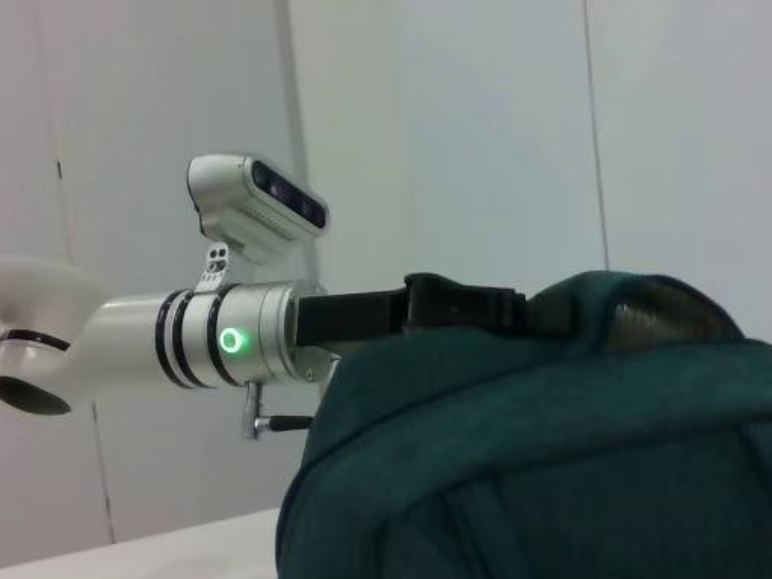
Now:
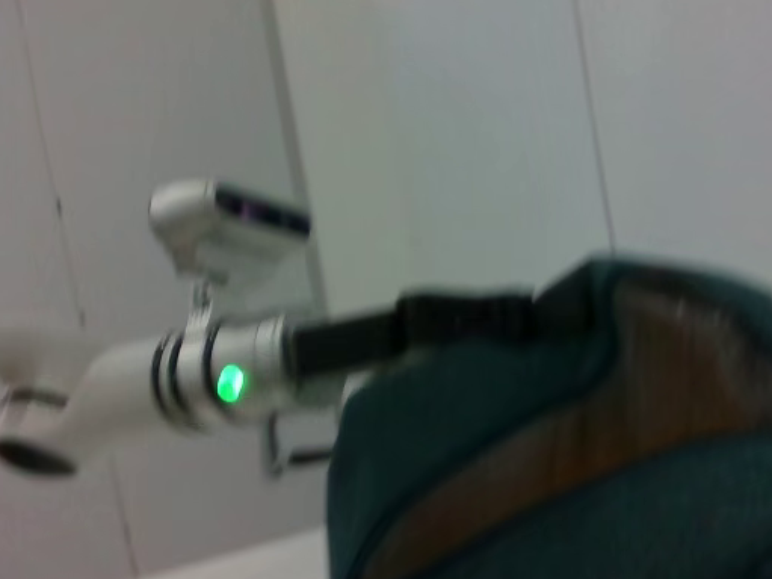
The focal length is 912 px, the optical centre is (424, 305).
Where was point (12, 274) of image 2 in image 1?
[11, 235]
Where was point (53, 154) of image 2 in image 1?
[60, 120]
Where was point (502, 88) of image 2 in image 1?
[508, 83]
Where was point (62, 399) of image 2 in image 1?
[63, 343]
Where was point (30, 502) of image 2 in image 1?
[12, 463]
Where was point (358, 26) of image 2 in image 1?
[371, 15]
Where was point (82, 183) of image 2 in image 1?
[86, 151]
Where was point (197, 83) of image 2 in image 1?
[207, 61]
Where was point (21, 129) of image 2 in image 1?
[30, 92]
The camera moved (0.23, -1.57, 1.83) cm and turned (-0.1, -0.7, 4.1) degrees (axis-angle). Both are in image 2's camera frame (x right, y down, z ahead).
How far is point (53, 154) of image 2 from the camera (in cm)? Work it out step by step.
Same point in image 1: (60, 120)
Lens distortion: small
Corrected for the turn = (60, 120) rotated by (0.1, 0.7, -4.1) degrees = (60, 145)
Disparity in y = 145 - 154 = -9 px, too small to triangulate
Depth by eye: about 126.0 cm
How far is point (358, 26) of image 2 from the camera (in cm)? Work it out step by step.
Same point in image 1: (371, 15)
Lens distortion: small
Corrected for the turn = (371, 15) rotated by (0.1, 0.7, -4.1) degrees = (361, 18)
Disparity in y = 18 - 26 = -8 px, too small to triangulate
Depth by eye: about 108.9 cm
